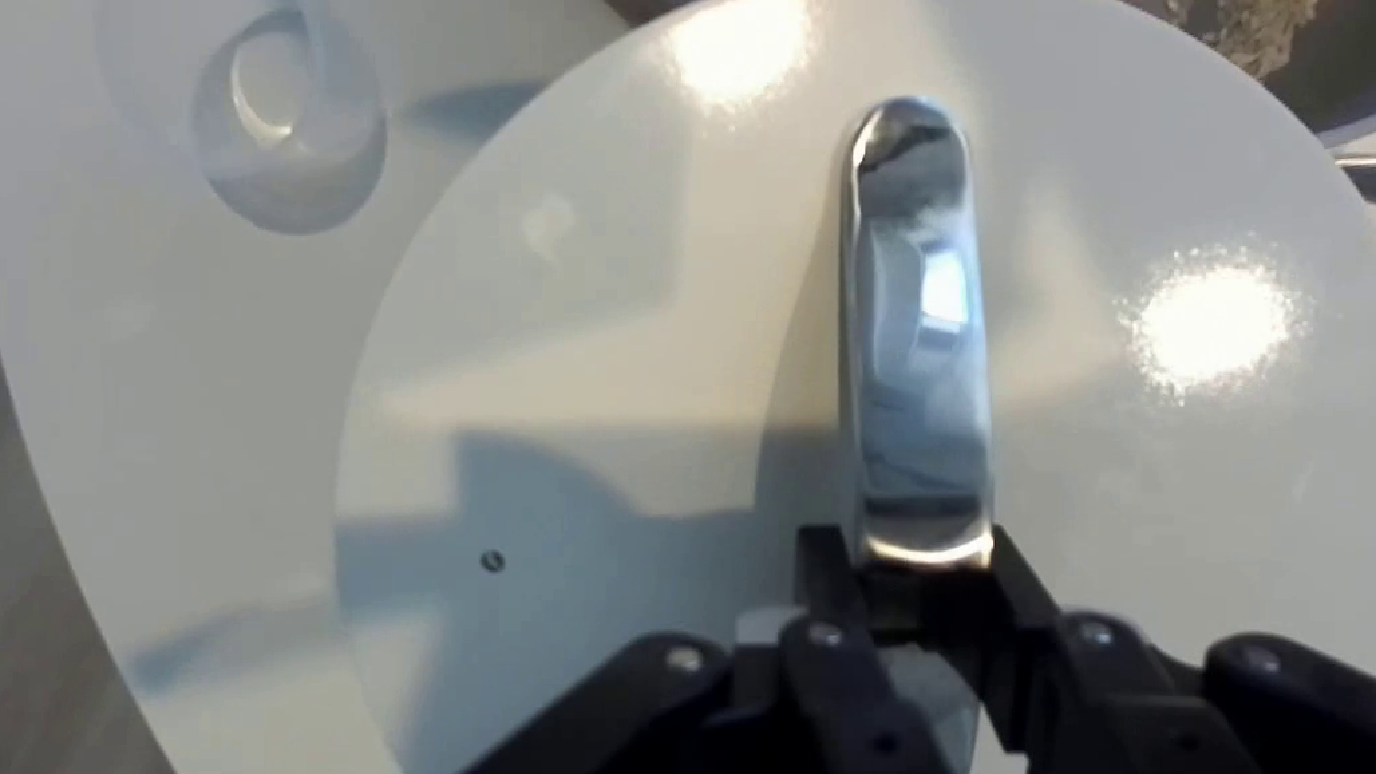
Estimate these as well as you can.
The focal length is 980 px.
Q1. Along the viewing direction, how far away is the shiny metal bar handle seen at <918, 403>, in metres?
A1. 0.156 metres.

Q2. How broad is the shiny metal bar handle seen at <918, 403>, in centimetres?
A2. 2.3 centimetres.

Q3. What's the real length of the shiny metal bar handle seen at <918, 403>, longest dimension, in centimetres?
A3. 7.8 centimetres.

